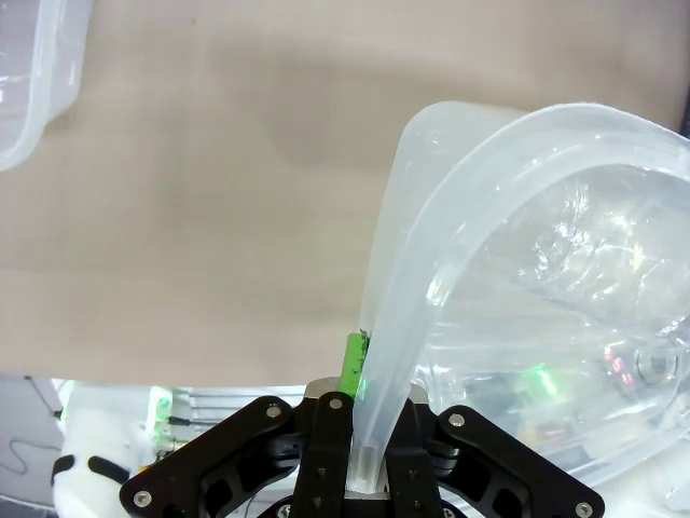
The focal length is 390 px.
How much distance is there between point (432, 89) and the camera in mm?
280

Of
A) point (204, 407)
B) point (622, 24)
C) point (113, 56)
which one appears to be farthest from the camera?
point (204, 407)

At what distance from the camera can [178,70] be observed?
0.768 feet

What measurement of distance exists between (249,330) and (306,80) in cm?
22.5

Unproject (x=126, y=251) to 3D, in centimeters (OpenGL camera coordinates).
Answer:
(-18.2, 1.1, -29.1)

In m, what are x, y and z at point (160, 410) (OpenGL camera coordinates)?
(-0.276, -0.217, -0.512)

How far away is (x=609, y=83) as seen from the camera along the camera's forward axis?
303 mm

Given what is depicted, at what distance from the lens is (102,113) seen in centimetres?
23.4

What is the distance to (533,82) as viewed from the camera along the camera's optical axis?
0.955 feet

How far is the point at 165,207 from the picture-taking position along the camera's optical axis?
28.1cm

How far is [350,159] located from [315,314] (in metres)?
0.15

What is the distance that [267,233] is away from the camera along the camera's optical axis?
0.31m

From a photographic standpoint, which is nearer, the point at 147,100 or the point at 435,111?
the point at 147,100

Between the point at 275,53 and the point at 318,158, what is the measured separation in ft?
0.28

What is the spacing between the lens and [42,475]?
157.2 centimetres

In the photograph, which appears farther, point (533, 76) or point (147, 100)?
point (533, 76)

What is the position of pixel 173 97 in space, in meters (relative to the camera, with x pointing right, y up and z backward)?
(-0.122, 0.119, -0.243)

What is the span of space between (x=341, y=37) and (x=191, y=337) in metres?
0.29

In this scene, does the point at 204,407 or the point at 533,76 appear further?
the point at 204,407

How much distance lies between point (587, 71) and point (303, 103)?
273 mm

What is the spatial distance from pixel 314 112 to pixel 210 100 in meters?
0.08

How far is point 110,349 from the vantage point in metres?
0.33

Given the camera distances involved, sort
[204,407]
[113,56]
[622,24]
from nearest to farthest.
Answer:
1. [113,56]
2. [622,24]
3. [204,407]
